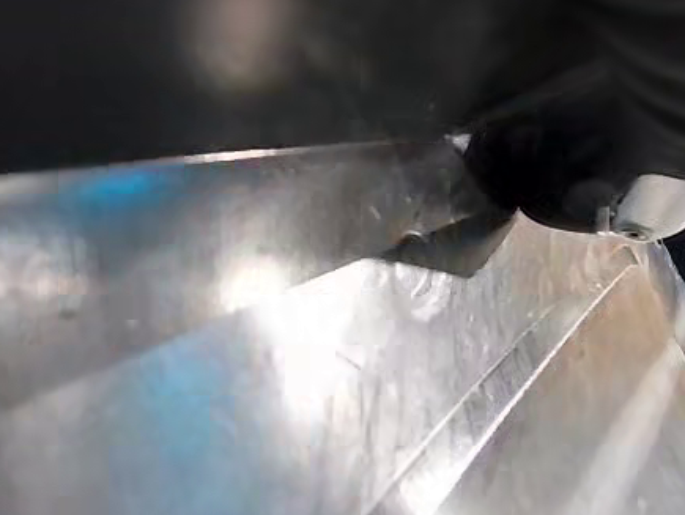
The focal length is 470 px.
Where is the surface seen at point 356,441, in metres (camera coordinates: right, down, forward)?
(0.003, 0.036, 0.096)

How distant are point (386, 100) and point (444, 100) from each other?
1.3 centimetres

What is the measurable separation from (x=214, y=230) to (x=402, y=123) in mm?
43

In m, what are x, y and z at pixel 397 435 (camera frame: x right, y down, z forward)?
(0.012, 0.037, 0.102)

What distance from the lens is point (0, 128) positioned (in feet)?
0.207

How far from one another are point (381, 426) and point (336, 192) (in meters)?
0.050

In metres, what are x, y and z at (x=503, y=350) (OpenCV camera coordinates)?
(0.044, 0.025, 0.128)

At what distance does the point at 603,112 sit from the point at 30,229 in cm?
9.7

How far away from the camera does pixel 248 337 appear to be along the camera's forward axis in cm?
8.8

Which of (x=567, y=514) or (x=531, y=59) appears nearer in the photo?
(x=531, y=59)

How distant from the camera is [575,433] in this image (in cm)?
13.1

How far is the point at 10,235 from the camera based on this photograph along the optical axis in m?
0.071

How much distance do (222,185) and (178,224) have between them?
0.036ft

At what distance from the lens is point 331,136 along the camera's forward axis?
9.5 cm

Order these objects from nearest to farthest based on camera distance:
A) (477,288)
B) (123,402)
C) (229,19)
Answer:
(229,19) → (123,402) → (477,288)

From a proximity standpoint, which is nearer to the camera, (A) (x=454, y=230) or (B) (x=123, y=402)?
(B) (x=123, y=402)

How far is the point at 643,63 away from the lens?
0.197 ft

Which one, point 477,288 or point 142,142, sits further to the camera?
point 477,288

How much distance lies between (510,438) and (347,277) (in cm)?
6.0

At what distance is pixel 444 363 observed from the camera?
0.375 ft

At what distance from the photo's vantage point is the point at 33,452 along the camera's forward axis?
2.70 inches

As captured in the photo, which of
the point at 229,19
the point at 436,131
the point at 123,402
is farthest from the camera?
the point at 436,131

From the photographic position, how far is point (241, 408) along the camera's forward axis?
0.086 metres
